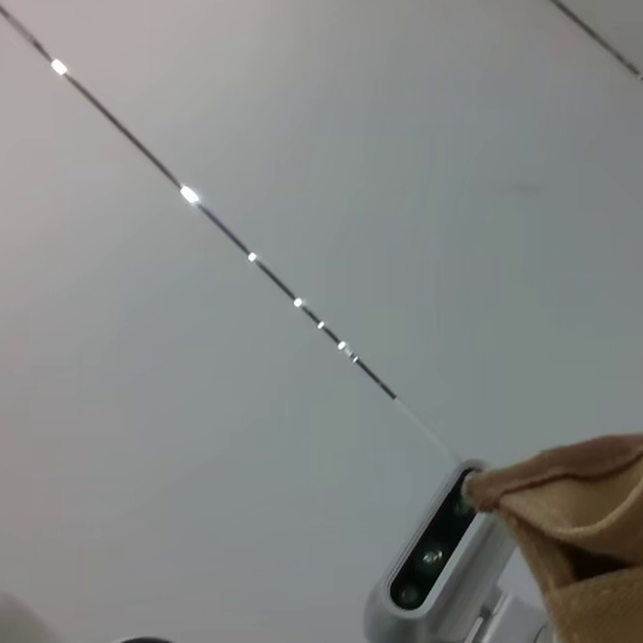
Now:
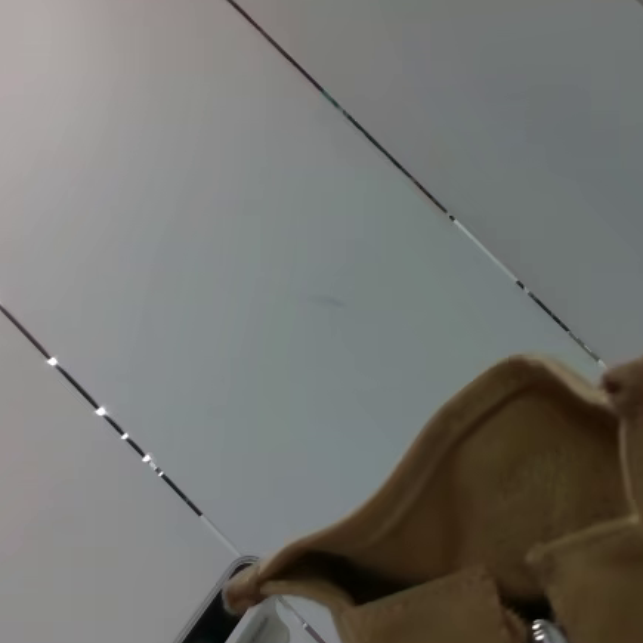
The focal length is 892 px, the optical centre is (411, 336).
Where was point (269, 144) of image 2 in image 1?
[448, 17]
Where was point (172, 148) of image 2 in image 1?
[350, 31]
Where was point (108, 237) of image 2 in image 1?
[294, 129]
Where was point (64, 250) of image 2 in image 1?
[253, 145]
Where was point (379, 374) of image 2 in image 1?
[570, 257]
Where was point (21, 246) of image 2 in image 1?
[214, 143]
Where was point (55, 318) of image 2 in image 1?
[250, 214]
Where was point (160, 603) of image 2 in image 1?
[364, 485]
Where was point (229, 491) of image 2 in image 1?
[423, 379]
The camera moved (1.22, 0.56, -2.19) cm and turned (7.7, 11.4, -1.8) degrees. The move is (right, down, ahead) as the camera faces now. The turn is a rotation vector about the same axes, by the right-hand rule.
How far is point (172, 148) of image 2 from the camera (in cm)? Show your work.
In image 1: (350, 31)
Lens distortion: small
With the camera's turn undone = (350, 31) rotated by (-7.7, -11.4, 1.8) degrees = (180, 148)
Parallax in x = 180 - 172 = 8 px, too small to triangulate
Estimated depth ~ 95.1 cm
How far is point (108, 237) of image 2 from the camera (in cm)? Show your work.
In image 1: (294, 129)
Lens distortion: small
With the camera's turn undone = (294, 129) rotated by (-7.7, -11.4, 1.8) degrees = (116, 240)
Parallax in x = 116 - 108 = 8 px, too small to triangulate
Estimated depth ~ 90.3 cm
